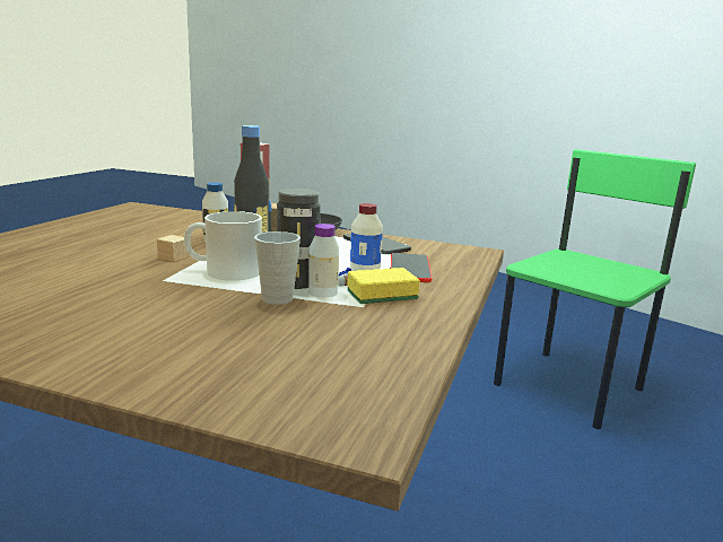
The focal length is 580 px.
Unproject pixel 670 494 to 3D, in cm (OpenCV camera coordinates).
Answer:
(86.0, 62.1, 160.4)

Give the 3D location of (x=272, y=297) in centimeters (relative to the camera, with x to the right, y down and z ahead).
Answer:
(-12.7, 3.8, 82.7)

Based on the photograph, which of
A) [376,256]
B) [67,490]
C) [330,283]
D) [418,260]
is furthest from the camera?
[67,490]

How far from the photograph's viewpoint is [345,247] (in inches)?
44.77

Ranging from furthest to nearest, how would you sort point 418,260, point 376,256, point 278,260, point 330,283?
point 418,260 → point 376,256 → point 330,283 → point 278,260

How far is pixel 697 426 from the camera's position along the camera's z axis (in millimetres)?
1946

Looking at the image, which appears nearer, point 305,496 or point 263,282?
point 263,282

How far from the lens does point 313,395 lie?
593 mm

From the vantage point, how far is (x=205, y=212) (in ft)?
3.639

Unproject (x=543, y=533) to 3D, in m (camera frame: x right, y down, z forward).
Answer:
(0.455, 0.655, 1.438)

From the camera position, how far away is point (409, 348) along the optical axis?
0.712 metres

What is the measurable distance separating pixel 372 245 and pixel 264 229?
20.1 cm

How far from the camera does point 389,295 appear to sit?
858mm

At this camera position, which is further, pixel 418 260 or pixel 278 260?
pixel 418 260

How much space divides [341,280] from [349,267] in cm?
11.0

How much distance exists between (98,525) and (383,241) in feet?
3.235

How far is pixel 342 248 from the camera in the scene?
1.129m

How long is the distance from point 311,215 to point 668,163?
1588mm

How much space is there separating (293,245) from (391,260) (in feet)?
0.923

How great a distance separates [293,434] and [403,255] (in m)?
0.591

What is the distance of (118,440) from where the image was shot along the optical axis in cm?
172.1

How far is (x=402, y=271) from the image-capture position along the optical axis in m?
0.902

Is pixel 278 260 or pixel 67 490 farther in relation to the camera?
pixel 67 490
